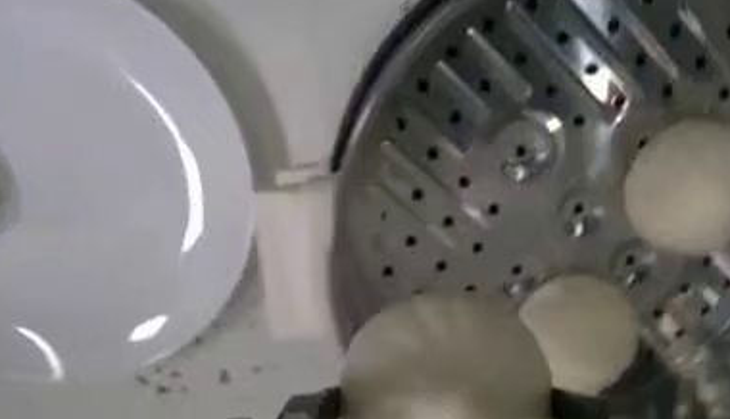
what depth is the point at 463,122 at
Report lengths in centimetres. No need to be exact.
The camera is 35 cm from the point at 463,122.
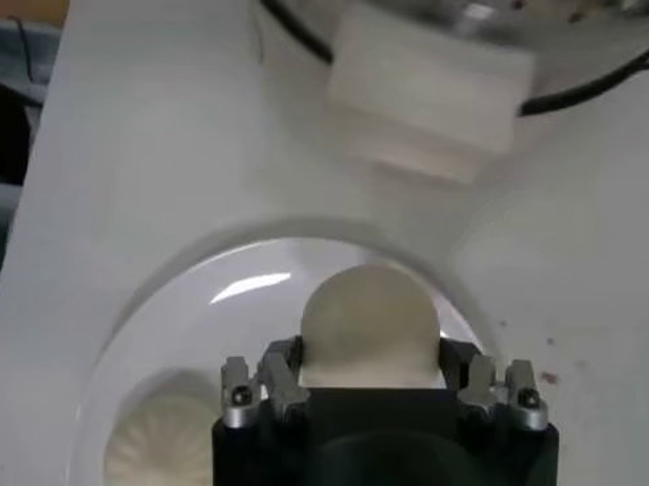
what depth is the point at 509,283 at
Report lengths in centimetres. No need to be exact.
The camera is 35 cm from the point at 509,283.
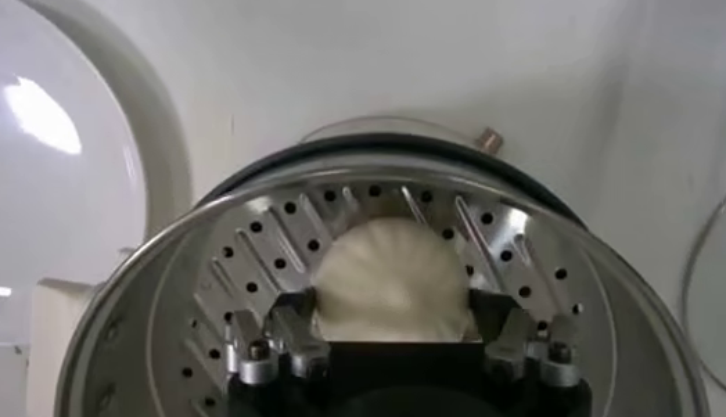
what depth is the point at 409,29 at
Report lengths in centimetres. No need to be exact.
The camera is 36 cm from the point at 409,29.
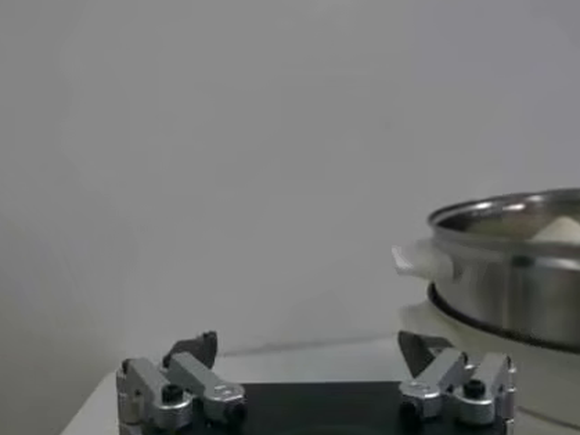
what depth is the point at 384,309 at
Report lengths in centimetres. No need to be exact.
The camera is 69 cm from the point at 384,309.
